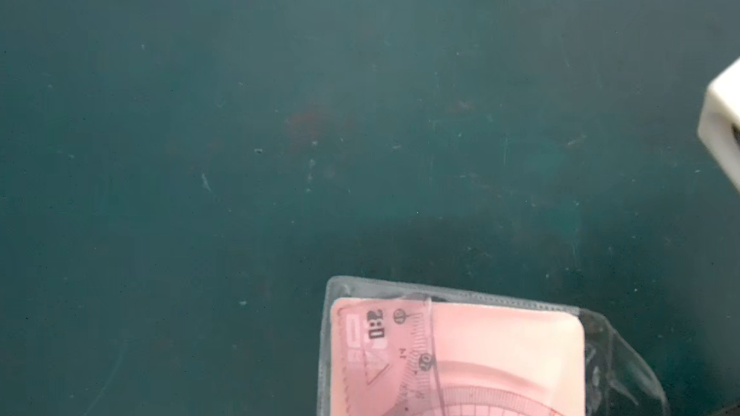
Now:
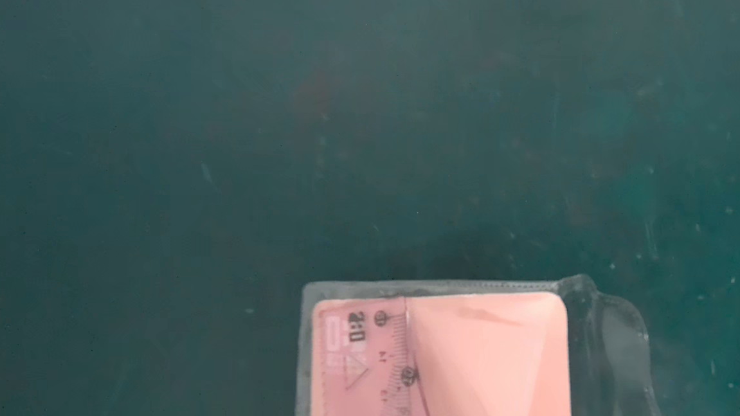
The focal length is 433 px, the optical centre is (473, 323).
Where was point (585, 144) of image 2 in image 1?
[527, 179]
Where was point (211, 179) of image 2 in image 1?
[210, 188]
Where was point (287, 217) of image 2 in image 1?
[278, 224]
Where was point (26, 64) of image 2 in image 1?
[31, 73]
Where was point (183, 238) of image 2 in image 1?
[183, 237]
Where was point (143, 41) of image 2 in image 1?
[148, 64]
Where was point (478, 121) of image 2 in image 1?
[443, 156]
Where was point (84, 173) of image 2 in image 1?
[87, 175]
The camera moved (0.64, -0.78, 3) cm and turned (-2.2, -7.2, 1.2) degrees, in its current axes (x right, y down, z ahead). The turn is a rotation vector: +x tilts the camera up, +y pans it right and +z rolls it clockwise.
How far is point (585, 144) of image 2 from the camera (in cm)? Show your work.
Match in image 1: (527, 179)
Lens distortion: small, but non-square pixels can throw off triangulation
Depth ≈ 13.3 cm
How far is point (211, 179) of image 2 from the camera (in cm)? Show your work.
Match in image 1: (210, 188)
Lens distortion: small, but non-square pixels can throw off triangulation
Depth ≈ 13.7 cm
